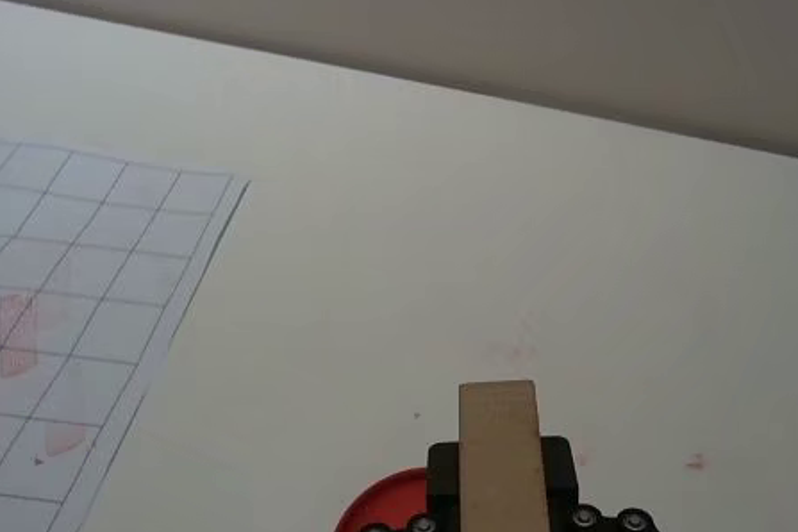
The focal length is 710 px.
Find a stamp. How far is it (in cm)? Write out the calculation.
Position in the image: (502, 432)
Edge pixels: (459, 495), (545, 491)
Size in pixels = sqrt((545 - 459)^2 + (495 - 491)^2) = 86 px
Real size ≈ 1.8 cm
Depth = focal length * real size / size in pixels = 710 * 1.8 / 86 = 14.9 cm
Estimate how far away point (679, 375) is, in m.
0.291
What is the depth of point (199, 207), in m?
0.334
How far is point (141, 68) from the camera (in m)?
0.398
